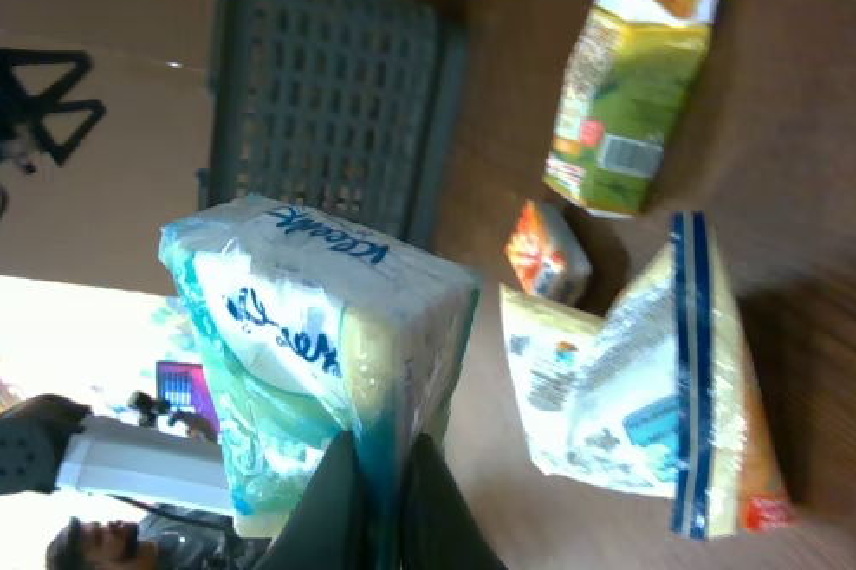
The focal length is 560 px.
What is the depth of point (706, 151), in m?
0.299
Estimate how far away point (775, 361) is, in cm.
24.7
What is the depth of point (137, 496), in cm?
51.2
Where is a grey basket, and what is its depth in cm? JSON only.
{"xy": [338, 56], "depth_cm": 61.1}
